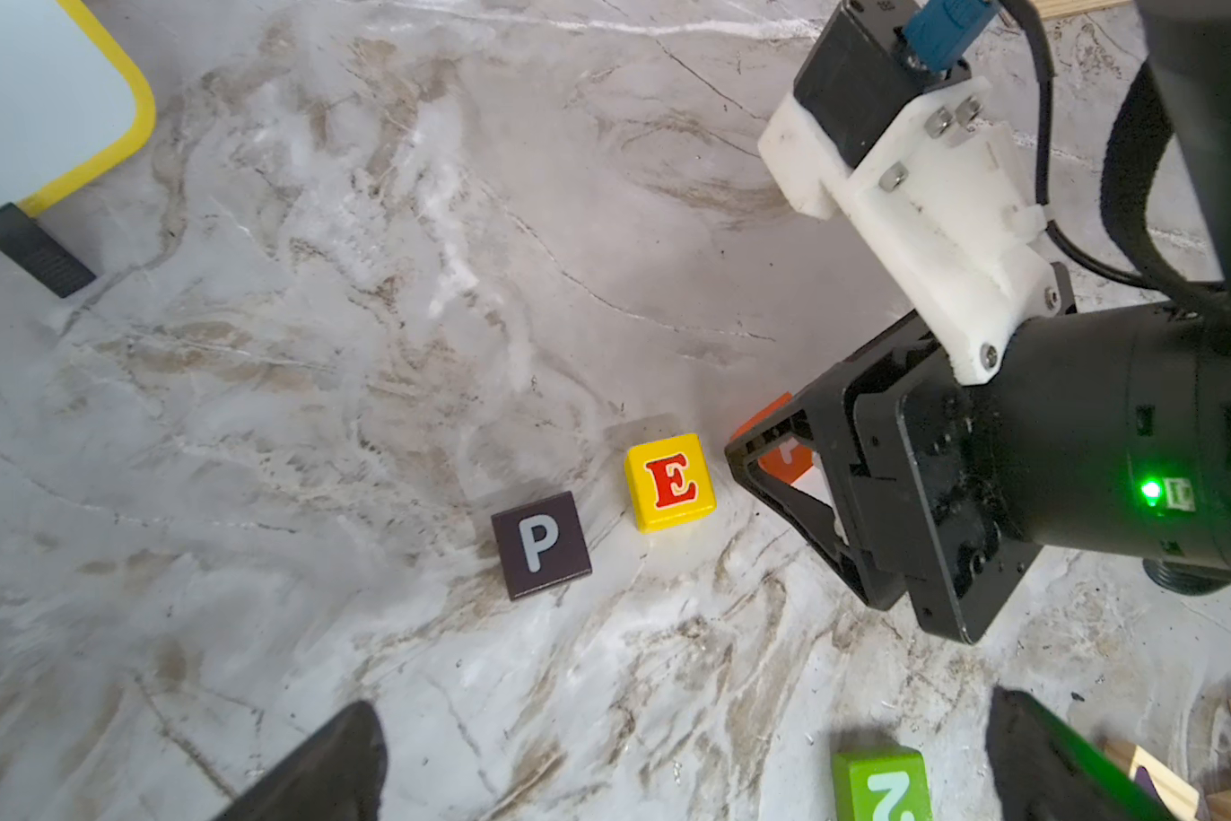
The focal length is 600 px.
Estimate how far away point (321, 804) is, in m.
0.076
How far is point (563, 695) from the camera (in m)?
0.216
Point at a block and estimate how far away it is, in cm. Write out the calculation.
Position in the image: (878, 781)
Endpoints: (837, 809), (928, 798)
Span in pixels = √((928 - 837)² + (809 - 798)²) = 92 px
Real span ≈ 3.3 cm
Depth = focal length × real span / span in pixels = 600 × 3.3 / 92 = 21.5 cm
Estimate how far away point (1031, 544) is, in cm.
16.6
